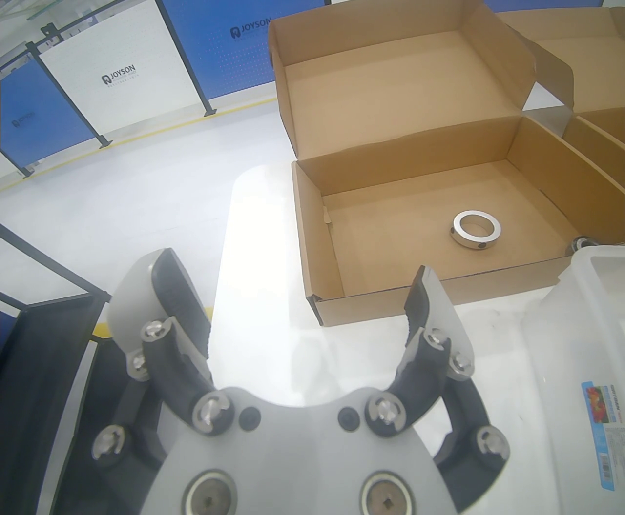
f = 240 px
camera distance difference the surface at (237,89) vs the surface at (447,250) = 225 cm.
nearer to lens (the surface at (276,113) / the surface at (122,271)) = The surface at (122,271).
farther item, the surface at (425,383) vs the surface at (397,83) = The surface at (397,83).
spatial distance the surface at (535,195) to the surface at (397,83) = 25 cm.
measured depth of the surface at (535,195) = 28 cm.
